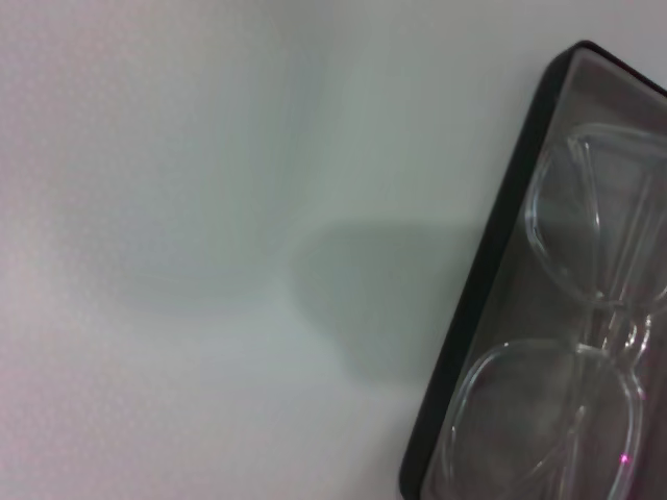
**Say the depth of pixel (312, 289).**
18.9 cm

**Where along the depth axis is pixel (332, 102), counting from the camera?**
19.4 cm

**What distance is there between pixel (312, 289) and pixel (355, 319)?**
1.7 cm

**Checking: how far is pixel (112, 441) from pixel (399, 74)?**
13.8 cm

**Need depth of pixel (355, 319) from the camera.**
19.3 cm

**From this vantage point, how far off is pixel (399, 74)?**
20.2 cm

